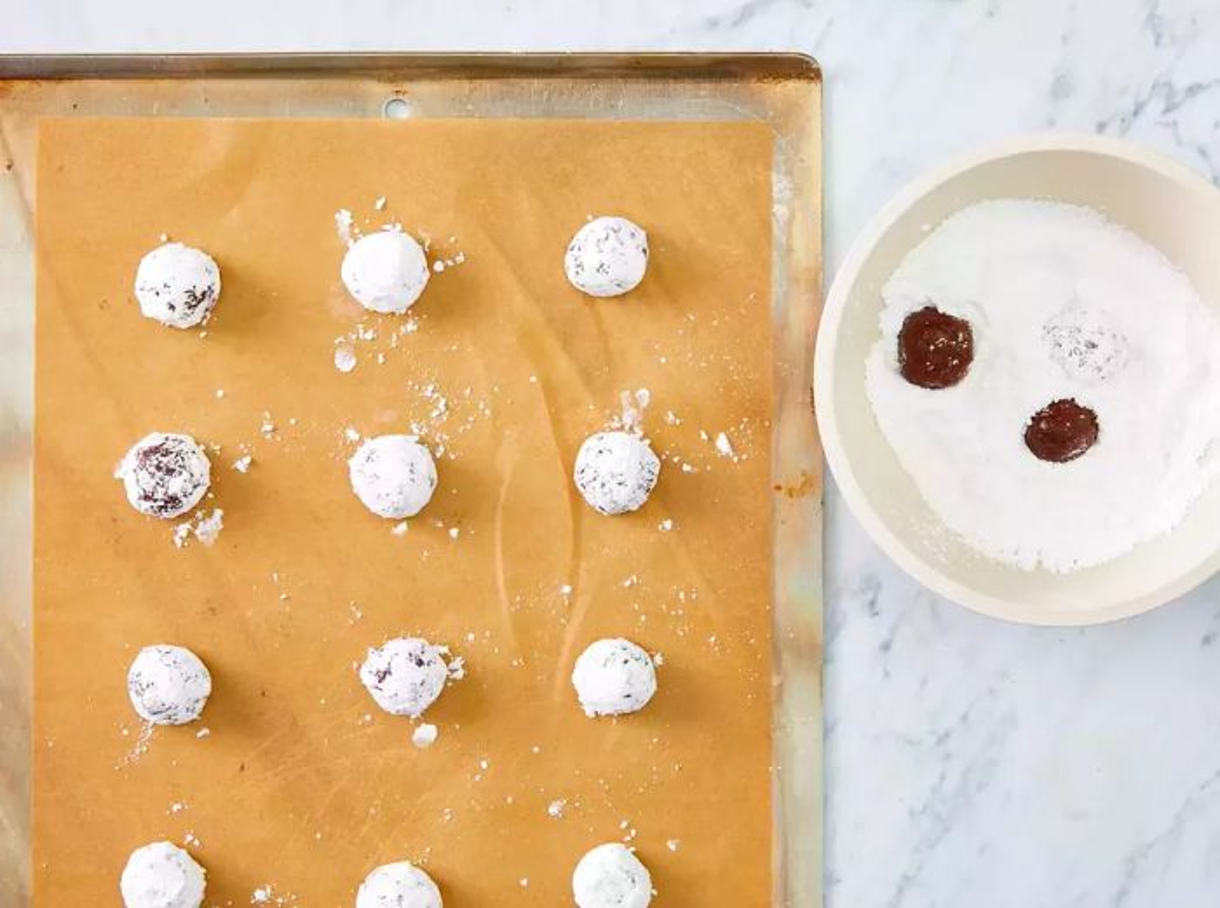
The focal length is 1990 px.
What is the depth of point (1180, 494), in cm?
76.9
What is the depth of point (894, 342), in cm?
76.9
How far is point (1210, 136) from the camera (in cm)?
79.2
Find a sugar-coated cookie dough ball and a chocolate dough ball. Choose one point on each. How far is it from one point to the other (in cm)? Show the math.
Sugar-coated cookie dough ball: at (164, 474), depth: about 76.7 cm
Chocolate dough ball: at (935, 349), depth: about 76.4 cm
Difference in the image plane: about 30.0 cm
Depth difference = 76.7 - 76.4 = 0.3 cm
Distance = sqrt(difference in the image plane^2 + depth difference^2) = sqrt(30.0^2 + 0.3^2) = 30.0 cm
